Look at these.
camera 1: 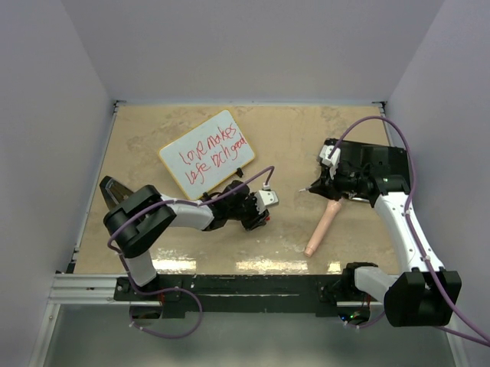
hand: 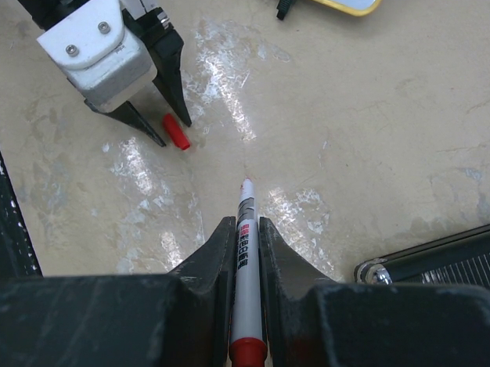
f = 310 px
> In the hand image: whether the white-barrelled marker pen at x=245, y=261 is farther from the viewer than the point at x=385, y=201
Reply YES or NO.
NO
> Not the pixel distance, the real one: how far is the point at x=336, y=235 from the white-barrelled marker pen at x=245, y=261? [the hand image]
It's about 22.2 centimeters.
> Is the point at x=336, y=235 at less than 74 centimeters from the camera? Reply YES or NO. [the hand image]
YES
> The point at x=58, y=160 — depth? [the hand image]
About 33.4 centimeters from the camera.
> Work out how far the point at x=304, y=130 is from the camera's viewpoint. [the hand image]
About 33.3 centimeters.
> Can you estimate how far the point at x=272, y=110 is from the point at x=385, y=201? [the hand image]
Around 15.3 centimeters, point to point.
